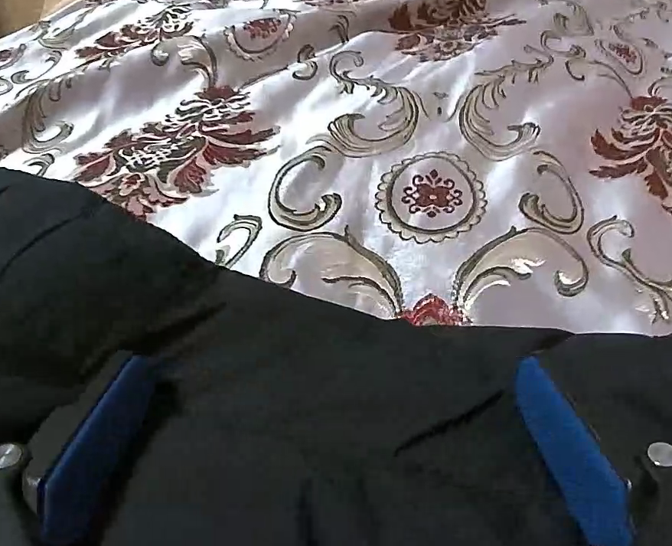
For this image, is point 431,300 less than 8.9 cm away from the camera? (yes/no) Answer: No.
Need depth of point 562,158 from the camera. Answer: 27.9 cm.
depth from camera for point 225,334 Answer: 13.3 cm.
